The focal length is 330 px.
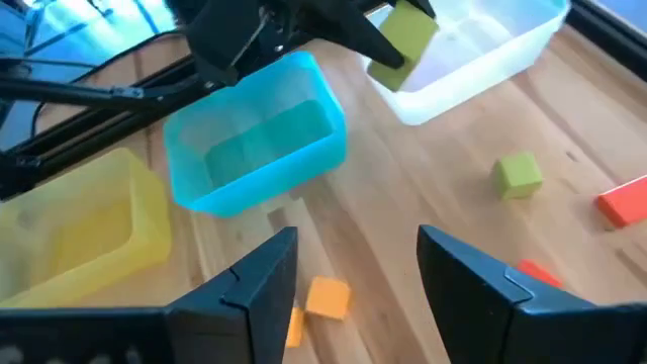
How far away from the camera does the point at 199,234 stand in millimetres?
379

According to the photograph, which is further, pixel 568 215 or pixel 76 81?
pixel 76 81

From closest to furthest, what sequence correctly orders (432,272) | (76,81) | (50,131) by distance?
(432,272), (50,131), (76,81)

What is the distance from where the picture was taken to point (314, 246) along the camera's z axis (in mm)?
340

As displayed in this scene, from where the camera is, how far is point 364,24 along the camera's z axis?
19.2 cm

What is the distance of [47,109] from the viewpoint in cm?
56.0

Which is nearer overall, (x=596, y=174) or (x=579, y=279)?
(x=579, y=279)

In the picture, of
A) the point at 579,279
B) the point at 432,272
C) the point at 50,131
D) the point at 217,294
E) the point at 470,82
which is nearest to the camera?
the point at 217,294

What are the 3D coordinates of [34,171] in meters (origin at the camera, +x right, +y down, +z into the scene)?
(-0.421, -0.016, 0.464)

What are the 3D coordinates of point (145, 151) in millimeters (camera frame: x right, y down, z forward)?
(-259, -44, 459)

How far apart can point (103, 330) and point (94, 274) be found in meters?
0.39

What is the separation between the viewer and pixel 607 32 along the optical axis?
0.34 meters

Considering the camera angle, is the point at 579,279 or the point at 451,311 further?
the point at 579,279

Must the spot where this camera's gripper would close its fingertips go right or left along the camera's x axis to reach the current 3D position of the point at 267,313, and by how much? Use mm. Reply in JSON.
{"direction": "left", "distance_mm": 24}

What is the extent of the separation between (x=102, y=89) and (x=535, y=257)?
52.8cm

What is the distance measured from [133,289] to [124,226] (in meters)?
0.08

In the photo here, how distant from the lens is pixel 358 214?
34.3 cm

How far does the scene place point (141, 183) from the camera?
0.36m

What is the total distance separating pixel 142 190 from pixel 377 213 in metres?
0.26

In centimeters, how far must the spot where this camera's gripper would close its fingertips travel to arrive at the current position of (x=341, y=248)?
22.8

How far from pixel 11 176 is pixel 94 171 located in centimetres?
17.6

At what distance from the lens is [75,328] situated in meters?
0.04

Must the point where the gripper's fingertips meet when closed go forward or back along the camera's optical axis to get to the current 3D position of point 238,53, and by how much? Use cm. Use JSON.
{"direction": "forward", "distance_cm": 6.1}

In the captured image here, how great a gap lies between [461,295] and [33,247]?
526 millimetres

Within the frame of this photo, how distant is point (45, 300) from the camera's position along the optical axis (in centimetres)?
35.2

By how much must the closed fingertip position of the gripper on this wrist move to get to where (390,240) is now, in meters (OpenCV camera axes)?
(0.050, 0.038, 0.214)

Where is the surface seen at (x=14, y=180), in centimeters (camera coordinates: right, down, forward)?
(-44.2, -0.3, 45.6)
